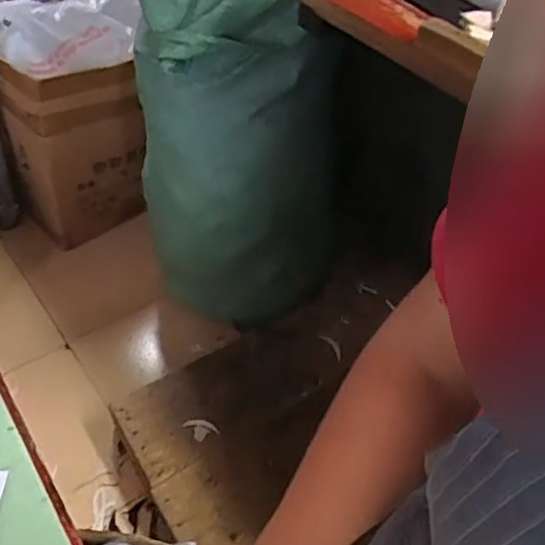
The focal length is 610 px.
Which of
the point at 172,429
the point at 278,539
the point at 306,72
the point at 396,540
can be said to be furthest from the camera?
the point at 172,429

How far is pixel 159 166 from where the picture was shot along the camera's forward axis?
138.5 cm

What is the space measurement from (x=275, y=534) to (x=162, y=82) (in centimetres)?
106.0

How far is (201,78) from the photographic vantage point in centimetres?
128.4

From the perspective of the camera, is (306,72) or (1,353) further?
(1,353)

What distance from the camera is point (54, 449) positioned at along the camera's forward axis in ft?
4.882

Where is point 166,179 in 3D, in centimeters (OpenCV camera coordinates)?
(-24.5, -21.3, 139.5)

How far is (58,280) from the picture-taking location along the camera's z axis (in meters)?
1.911

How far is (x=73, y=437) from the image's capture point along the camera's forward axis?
5.014 feet

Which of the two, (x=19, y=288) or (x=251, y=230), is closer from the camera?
(x=251, y=230)

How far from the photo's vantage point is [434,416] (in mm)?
411

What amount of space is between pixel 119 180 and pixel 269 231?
62.9cm

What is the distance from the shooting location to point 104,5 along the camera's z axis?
1565mm

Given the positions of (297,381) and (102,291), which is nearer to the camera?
(297,381)

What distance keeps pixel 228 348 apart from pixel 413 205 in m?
0.587

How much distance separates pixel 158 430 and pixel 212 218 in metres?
0.507

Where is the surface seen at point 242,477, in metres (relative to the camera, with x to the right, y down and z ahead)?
(-0.068, 0.461, 1.370)

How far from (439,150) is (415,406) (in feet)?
3.275

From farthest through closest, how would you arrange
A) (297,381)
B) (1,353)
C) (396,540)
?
(1,353) > (297,381) > (396,540)

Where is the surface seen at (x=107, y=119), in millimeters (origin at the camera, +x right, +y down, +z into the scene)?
(-450, -417, 1654)

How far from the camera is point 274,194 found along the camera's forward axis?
1384mm

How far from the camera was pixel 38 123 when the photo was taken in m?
1.580

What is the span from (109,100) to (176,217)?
42.5 cm
